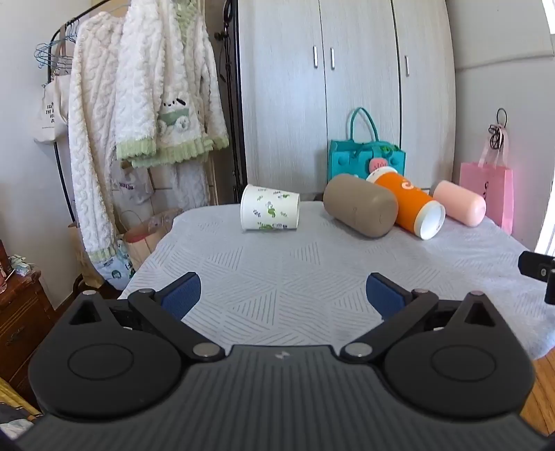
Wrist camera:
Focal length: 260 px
To lose sight of the matte brown cylindrical cup at pixel (x=365, y=205) as quickly as possible by panning, which way should the camera go, left or right?
left
If a tool sweeps the white leaf-print paper cup at pixel (x=266, y=209) leftward in the camera image, does the white leaf-print paper cup at pixel (x=266, y=209) get closer to the matte brown cylindrical cup at pixel (x=365, y=205)?
no
If the photo were rotated a quarter turn counterclockwise, would the pink bag at pixel (x=490, y=180) end up nearer the bottom or top?
top
